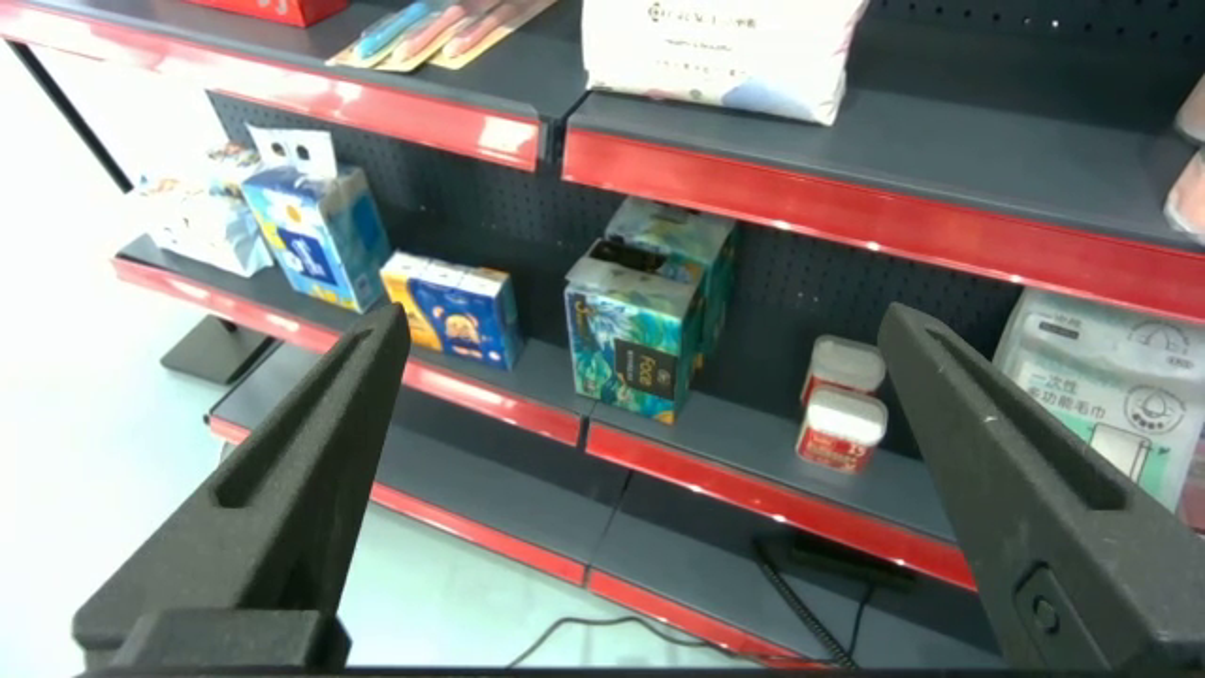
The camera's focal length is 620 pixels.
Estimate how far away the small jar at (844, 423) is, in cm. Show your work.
Physical size ≈ 8.9 cm
Opposite edges: (832, 468), (853, 392)
Apparent size = sqrt((853 - 832)^2 + (468 - 392)^2) = 79 px
Depth = focal length * physical size / apparent size = 620 * 8.9 / 79 = 69.8 cm
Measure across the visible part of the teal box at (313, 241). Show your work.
Physical size ≈ 14.8 cm
Opposite edges: (278, 259), (375, 210)
Apparent size = sqrt((375 - 278)^2 + (259 - 210)^2) = 109 px
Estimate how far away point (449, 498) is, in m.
1.015
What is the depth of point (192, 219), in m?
0.869
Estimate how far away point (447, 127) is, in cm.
49.5
